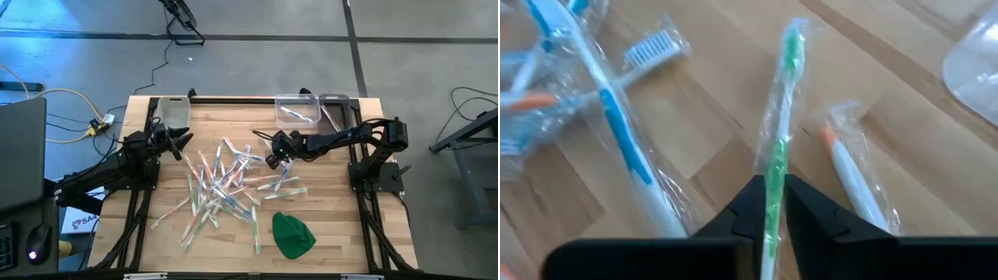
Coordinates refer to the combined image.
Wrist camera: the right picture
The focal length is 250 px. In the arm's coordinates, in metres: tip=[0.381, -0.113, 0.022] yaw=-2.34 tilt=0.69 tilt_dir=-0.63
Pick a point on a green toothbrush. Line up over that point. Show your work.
Green toothbrush: pixel (776, 167)
Going straight down, the gripper lands at: (779, 191)
Error right in the picture ≈ -0.001 m
Error up in the picture ≈ 0.013 m
Picture right, in the arm's axes = (cos(yaw), sin(yaw)) = (cos(-2.34), sin(-2.34)) = (-0.696, -0.718)
Picture up, in the arm's axes = (-sin(yaw), cos(yaw)) = (0.718, -0.696)
Move = error right · picture right + error up · picture up = -0.001 · (-0.696, -0.718) + 0.013 · (0.718, -0.696) = (0.010, -0.008) m
Target = tip + move = (0.381, -0.113) + (0.010, -0.008) = (0.391, -0.121) m
Length of the move = √(0.010² + (-0.008)²) = 0.013 m
Lined up to begin with (within 0.02 m)? 0.013 < 0.02, so yes
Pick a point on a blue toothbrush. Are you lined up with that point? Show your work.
Blue toothbrush: pixel (617, 116)
Going straight down, the gripper lands at: (779, 191)
Error right in the picture ≈ -0.086 m
Error up in the picture ≈ 0.037 m
Picture right, in the arm's axes = (cos(yaw), sin(yaw)) = (cos(-2.34), sin(-2.34)) = (-0.696, -0.718)
Picture up, in the arm's axes = (-sin(yaw), cos(yaw)) = (0.718, -0.696)
Move = error right · picture right + error up · picture up = -0.086 · (-0.696, -0.718) + 0.037 · (0.718, -0.696) = (0.086, 0.036) m
Target = tip + move = (0.381, -0.113) + (0.086, 0.036) = (0.467, -0.077) m
Length of the move = √(0.086² + 0.036²) = 0.093 m
Lined up (within 0.02 m)? 0.093 ≥ 0.02, so no
